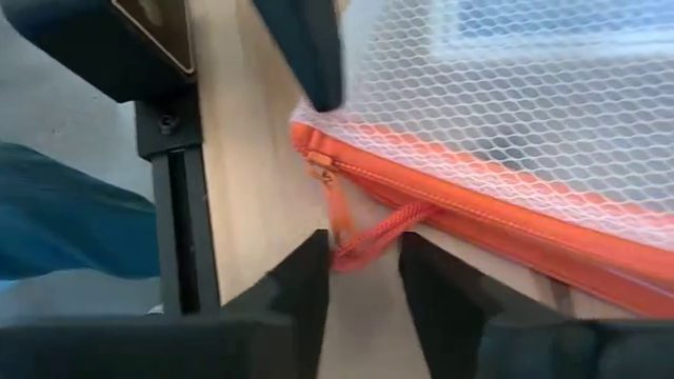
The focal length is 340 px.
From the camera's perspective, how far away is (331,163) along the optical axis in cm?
10.0

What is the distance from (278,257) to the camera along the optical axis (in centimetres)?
11.2

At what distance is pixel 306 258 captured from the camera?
0.083 meters

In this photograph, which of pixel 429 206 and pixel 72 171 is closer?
pixel 429 206

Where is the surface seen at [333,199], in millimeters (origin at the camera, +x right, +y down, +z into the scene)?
(-1, 3, 112)

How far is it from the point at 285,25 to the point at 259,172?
0.062m

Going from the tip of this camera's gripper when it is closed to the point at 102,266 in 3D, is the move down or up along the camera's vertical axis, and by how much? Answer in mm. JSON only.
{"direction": "down", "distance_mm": 103}

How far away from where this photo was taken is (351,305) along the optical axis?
0.107 m

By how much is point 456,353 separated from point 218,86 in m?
0.115

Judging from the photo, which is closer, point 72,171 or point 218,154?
point 218,154

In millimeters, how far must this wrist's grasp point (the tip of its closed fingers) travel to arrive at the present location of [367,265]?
6

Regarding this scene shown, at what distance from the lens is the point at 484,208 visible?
0.087m

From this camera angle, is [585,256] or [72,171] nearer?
[585,256]

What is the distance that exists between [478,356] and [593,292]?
0.055 metres

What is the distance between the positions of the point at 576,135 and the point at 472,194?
0.033 meters

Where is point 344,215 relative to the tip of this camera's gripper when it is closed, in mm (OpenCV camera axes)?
(-8, -10, 2)

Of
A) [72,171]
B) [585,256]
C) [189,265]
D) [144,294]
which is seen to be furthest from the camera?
[144,294]

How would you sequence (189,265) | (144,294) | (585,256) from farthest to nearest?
(144,294) > (189,265) > (585,256)

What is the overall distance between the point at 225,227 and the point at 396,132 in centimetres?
6.4

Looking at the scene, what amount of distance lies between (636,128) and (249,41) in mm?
126

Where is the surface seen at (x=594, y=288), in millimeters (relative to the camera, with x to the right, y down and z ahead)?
(69, 27, 91)

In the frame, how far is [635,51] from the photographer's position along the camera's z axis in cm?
9.3

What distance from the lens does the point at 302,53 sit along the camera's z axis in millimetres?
68

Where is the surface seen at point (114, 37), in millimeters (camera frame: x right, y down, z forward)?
(-60, -41, 91)

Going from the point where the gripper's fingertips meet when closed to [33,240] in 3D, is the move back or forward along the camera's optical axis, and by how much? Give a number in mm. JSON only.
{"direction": "forward", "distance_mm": 324}

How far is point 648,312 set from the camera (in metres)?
0.088

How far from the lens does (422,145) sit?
9.4cm
